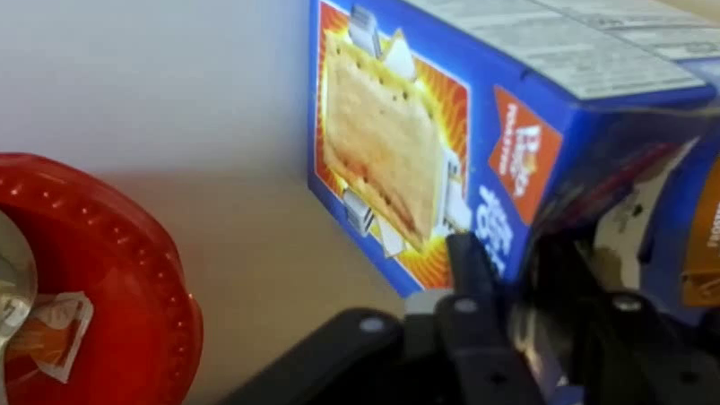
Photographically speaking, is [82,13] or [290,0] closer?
[82,13]

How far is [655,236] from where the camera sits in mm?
164

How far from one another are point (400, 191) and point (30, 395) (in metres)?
0.156

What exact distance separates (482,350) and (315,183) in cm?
16.4

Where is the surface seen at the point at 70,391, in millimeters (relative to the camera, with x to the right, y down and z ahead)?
(-105, 69, 247)

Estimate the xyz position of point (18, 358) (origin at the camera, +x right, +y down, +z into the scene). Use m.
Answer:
(-0.119, 0.055, 0.238)

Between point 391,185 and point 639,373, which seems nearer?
point 639,373

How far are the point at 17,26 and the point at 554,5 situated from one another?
162 millimetres

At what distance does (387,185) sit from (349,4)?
59 mm

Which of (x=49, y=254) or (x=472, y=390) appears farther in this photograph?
(x=49, y=254)

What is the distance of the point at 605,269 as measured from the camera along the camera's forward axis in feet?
0.528

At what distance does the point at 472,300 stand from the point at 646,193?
5.6 centimetres

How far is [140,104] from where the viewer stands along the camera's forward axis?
0.752 feet

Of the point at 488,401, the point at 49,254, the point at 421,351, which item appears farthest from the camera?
the point at 49,254

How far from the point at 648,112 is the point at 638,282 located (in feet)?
0.188

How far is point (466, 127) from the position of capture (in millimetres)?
161

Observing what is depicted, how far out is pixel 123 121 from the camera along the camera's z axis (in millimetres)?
230

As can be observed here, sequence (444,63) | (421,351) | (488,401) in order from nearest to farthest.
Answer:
(488,401) < (421,351) < (444,63)

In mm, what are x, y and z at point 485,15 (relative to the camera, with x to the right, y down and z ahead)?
(35, -52, 179)

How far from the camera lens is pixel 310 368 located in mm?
108

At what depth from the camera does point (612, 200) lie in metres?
0.149

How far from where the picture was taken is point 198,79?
23.3 centimetres

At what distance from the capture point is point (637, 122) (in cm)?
13.2
